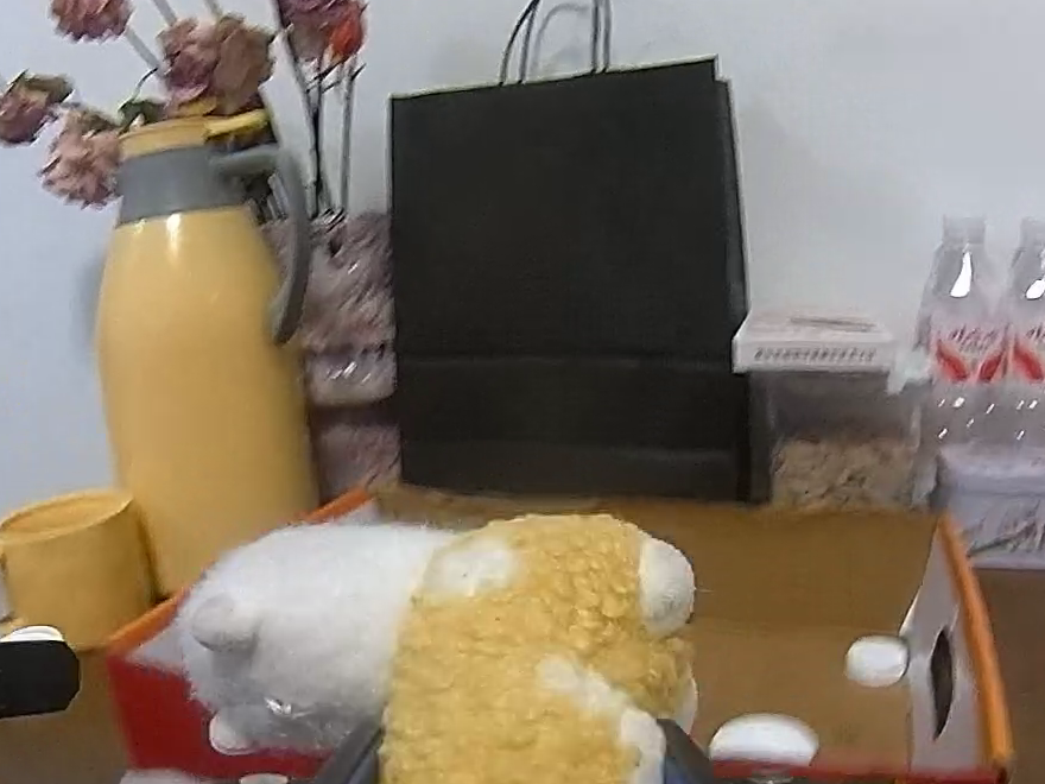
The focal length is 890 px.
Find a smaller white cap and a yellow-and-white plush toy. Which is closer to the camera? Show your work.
Smaller white cap: pixel (876, 661), depth: about 40.6 cm
Yellow-and-white plush toy: pixel (539, 661), depth: about 13.2 cm
Depths: 13.2 < 40.6
Answer: yellow-and-white plush toy
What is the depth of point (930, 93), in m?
0.561
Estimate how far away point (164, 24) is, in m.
0.733
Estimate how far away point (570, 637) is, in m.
0.136
